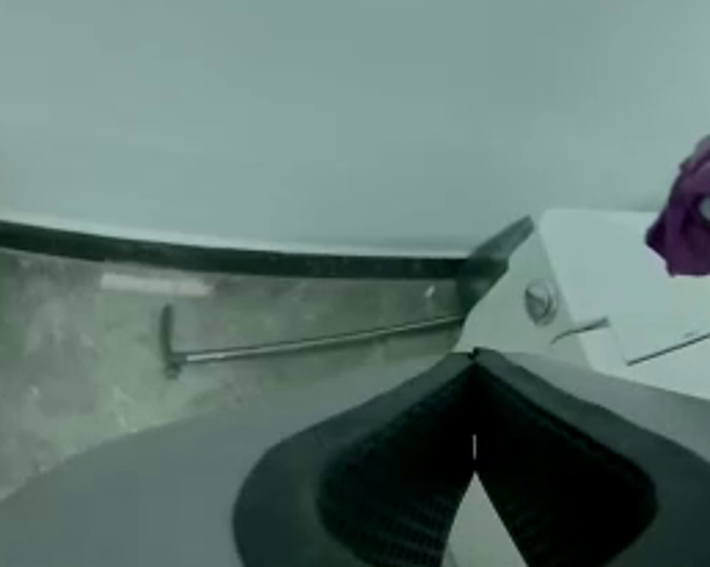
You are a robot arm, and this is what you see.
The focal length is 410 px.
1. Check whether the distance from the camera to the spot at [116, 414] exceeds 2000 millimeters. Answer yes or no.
No
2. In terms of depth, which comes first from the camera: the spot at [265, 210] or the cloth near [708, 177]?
The cloth near [708, 177]
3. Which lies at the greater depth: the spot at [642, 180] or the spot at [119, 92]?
The spot at [642, 180]
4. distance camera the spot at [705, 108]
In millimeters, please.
~604 millimeters
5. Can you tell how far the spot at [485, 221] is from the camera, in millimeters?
~852 millimeters
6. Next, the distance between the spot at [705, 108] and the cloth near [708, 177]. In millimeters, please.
~749 millimeters
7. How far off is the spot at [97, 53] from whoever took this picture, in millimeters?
~447 millimeters
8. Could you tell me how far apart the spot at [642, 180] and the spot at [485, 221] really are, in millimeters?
~398 millimeters
